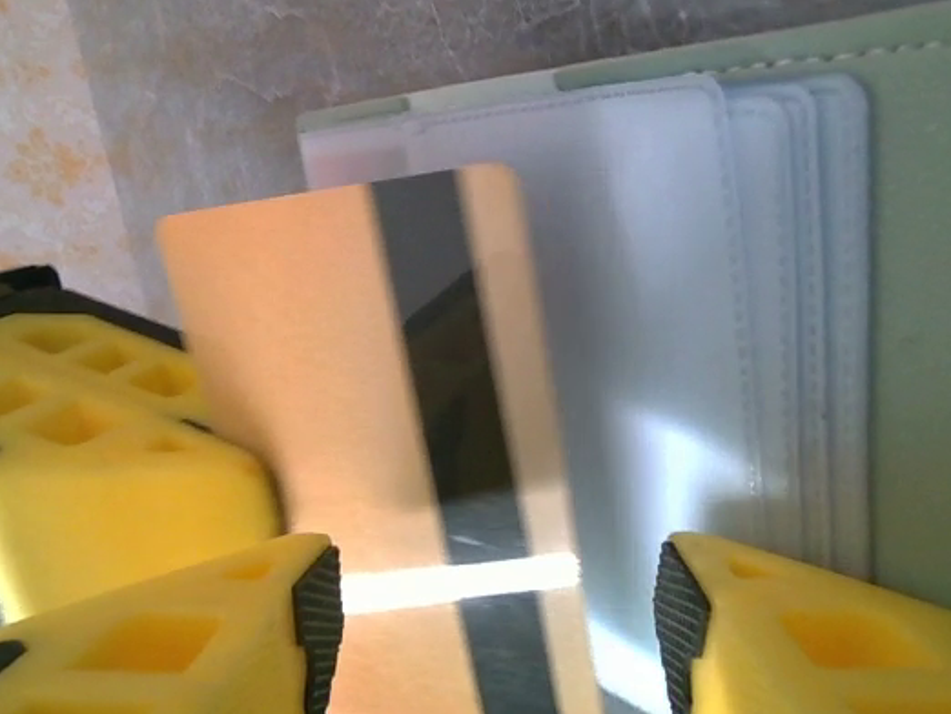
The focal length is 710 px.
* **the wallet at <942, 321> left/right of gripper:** Right
